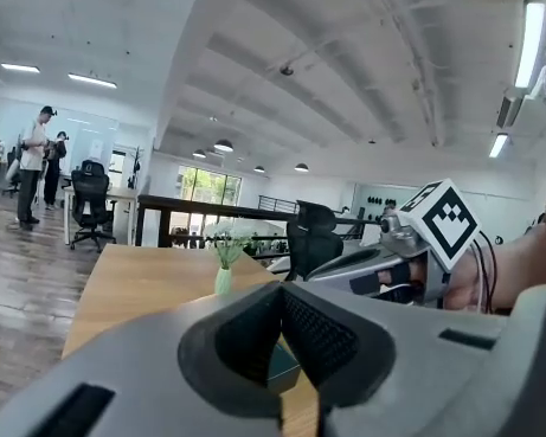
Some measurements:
1. Tell me how far it is between the spot at (x=250, y=199) and the spot at (x=340, y=187). Measure in cm.
294 centimetres
2. Depth reading at the spot at (x=371, y=304) (cm)?
7 centimetres
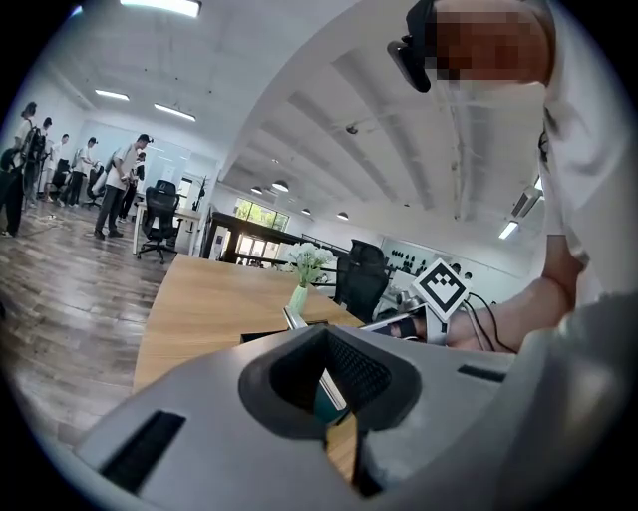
3. Tell me how far it is between the spot at (x=268, y=137) and the spot at (x=198, y=183). Measure in cm.
260 centimetres
4. Depth reading at the spot at (x=268, y=137) (cm)?
354 centimetres
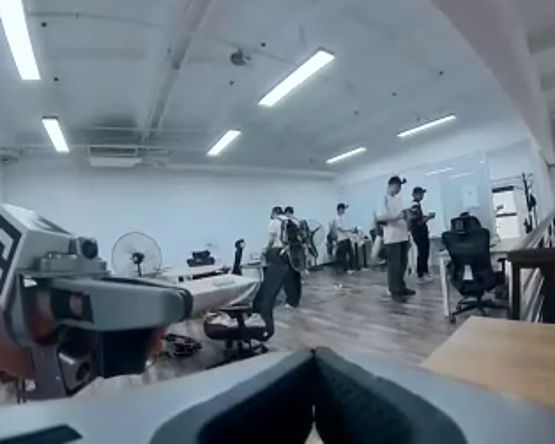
5. Tell me how far it is between the spot at (x=170, y=144) and the spot at (x=131, y=202). Measure in cm.
128 centimetres
6. Depth reading at the spot at (x=131, y=202) (cm)?
466 centimetres
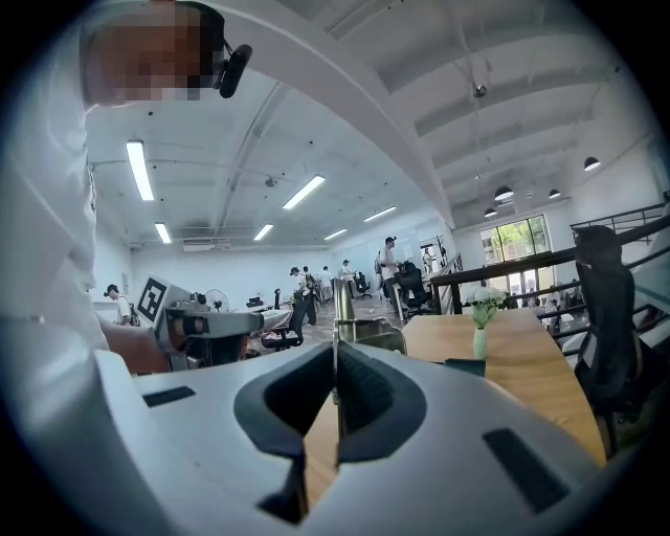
7. Tell me how far it is between the spot at (x=335, y=119) and the spot at (x=441, y=139). Measure in cm.
242 centimetres
8. Depth reading at the spot at (x=398, y=281) (cm)?
269 centimetres
